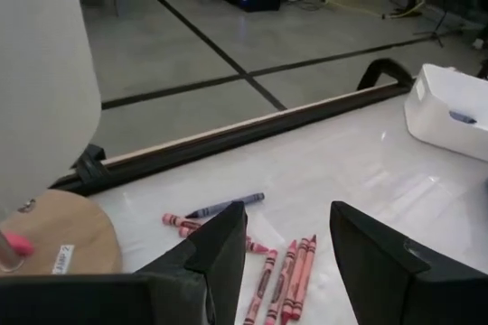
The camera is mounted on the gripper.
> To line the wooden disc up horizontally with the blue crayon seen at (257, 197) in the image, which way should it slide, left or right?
Right
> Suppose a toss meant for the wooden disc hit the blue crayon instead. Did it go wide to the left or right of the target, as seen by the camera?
Right
